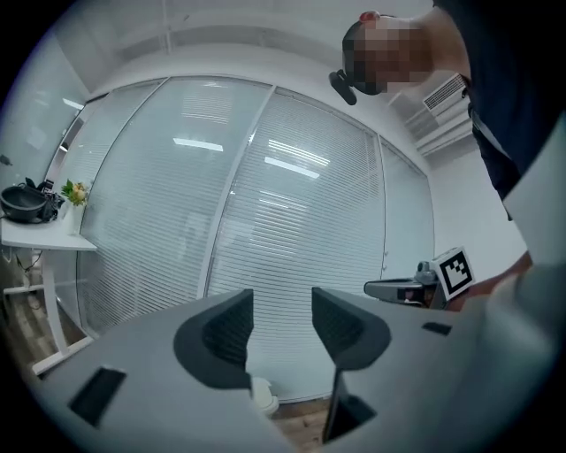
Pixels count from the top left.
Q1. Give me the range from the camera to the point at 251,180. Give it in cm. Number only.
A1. 58.6

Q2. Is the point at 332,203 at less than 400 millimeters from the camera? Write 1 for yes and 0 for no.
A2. 0

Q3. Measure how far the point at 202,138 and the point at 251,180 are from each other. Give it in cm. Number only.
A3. 34.7

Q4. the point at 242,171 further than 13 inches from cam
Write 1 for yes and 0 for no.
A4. 1

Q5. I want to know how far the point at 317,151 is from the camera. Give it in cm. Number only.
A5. 69.3

